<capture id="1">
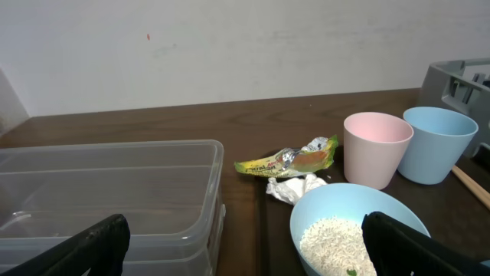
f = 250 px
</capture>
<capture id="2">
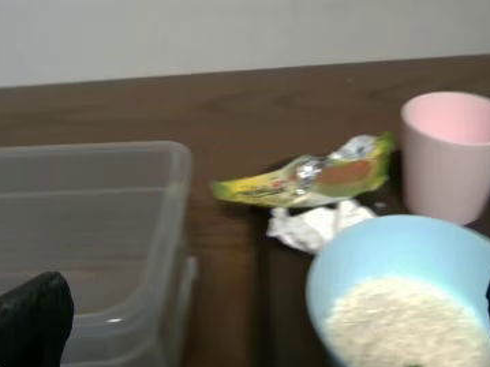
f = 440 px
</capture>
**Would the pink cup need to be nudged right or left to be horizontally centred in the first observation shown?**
Left.

